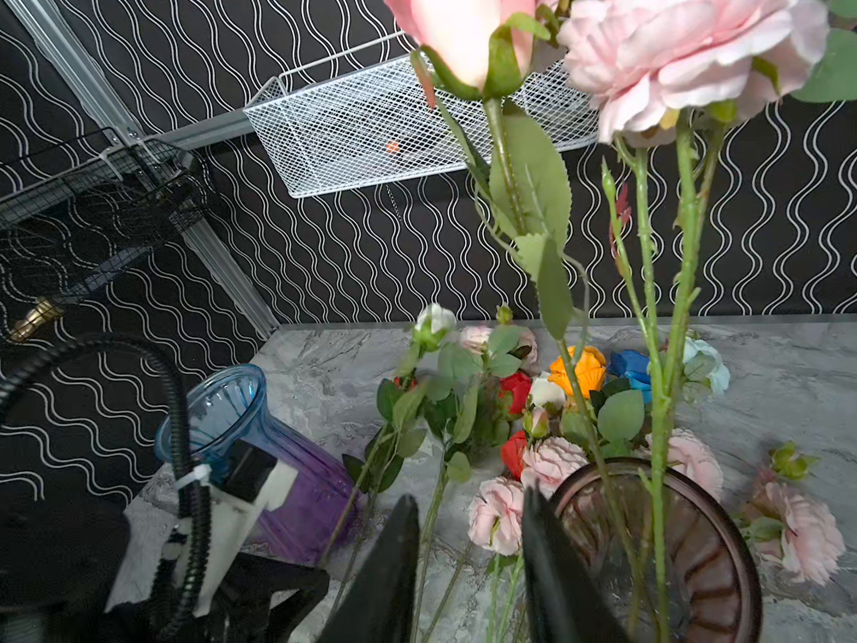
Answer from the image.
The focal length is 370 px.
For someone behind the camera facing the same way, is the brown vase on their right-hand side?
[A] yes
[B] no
A
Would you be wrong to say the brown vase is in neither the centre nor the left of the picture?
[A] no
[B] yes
A
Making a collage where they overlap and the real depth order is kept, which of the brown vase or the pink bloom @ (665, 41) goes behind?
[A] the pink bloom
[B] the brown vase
B
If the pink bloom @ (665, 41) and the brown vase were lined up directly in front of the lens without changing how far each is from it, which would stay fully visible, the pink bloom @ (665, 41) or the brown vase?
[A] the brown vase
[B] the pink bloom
B
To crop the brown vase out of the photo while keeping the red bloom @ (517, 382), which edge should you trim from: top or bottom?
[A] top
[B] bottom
B
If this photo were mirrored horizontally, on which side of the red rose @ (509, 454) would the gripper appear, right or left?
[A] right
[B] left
A
